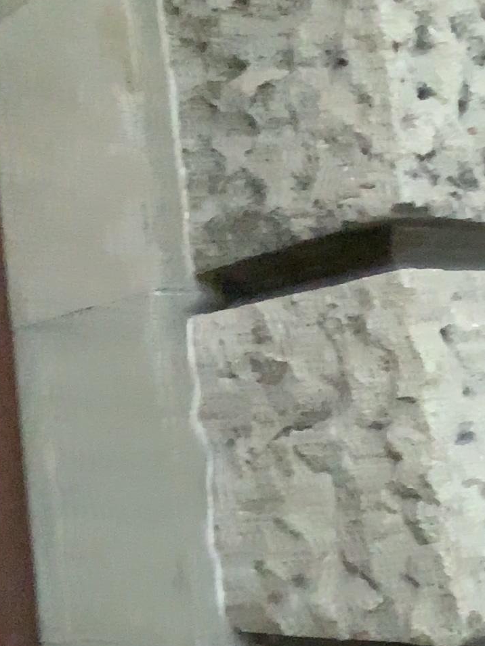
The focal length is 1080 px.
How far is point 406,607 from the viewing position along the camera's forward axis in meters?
1.26

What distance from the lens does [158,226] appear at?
1.54 m

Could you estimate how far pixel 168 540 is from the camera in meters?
1.46

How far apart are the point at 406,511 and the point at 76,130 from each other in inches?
29.3

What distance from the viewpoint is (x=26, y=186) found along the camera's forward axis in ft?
5.62

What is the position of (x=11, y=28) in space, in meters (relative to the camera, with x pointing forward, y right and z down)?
(1.73, -0.37, -0.47)

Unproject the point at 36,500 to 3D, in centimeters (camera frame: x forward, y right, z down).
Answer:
(169, -32, 28)

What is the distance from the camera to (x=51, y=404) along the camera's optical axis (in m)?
1.65

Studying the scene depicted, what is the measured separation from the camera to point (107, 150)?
156cm

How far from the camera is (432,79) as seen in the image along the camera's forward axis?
4.59ft

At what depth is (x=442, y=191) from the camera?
53.9 inches

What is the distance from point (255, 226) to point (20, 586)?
28.3 inches

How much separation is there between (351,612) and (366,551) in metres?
0.08

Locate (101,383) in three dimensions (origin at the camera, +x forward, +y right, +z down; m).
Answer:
(1.56, -0.20, 0.09)

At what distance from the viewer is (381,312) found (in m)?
1.29
